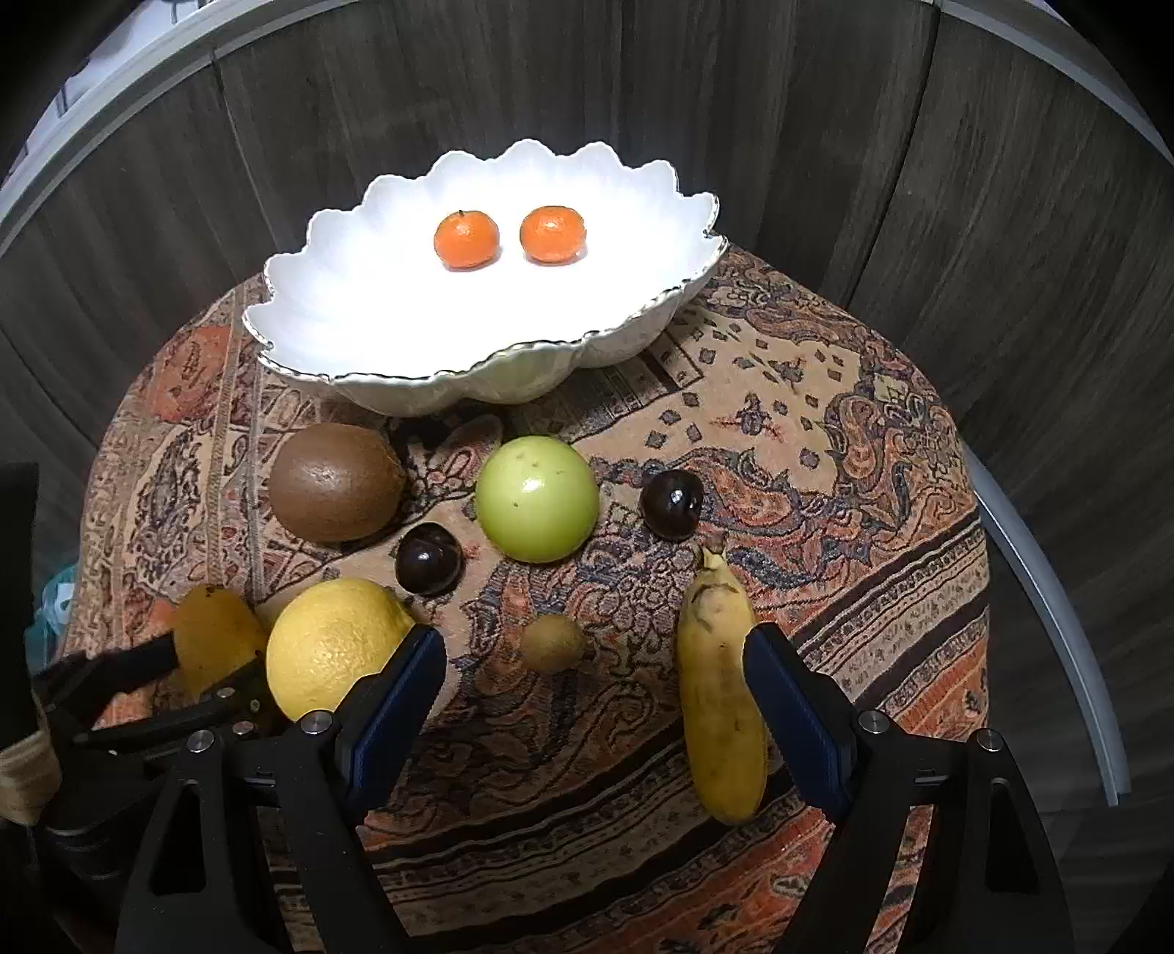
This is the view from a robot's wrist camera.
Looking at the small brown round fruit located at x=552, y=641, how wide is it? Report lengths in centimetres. 2.3
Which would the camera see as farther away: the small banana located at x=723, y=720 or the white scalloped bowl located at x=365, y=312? white scalloped bowl
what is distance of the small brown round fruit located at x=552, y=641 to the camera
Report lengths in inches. 5.9
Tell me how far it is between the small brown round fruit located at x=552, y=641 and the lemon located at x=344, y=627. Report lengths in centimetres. 7.0
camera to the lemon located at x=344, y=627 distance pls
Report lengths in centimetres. 12.1
